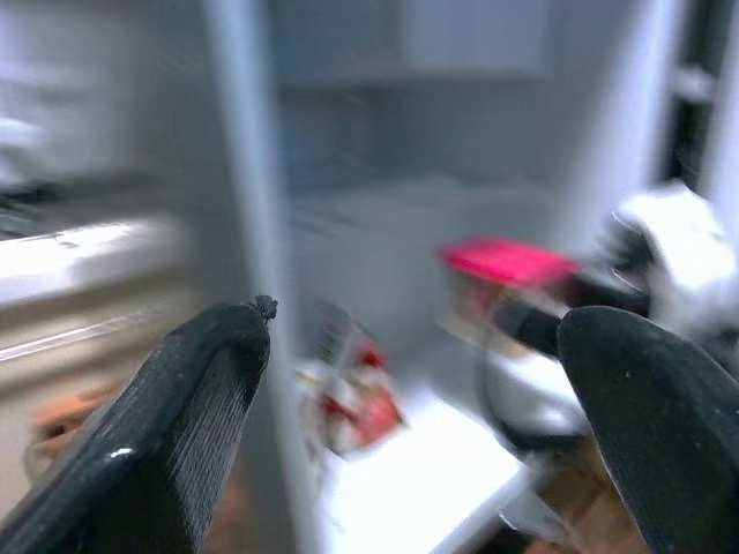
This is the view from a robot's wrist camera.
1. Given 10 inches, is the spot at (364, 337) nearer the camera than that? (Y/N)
N
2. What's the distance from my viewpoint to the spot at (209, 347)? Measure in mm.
The spot at (209, 347) sits 72 millimeters from the camera.
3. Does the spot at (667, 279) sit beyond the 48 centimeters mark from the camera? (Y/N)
N
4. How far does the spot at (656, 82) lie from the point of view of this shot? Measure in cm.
From the viewpoint of this photo, the spot at (656, 82) is 38 centimeters away.
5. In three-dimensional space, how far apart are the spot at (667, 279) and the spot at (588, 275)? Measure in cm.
Between the spot at (667, 279) and the spot at (588, 275), the distance is 4 centimeters.
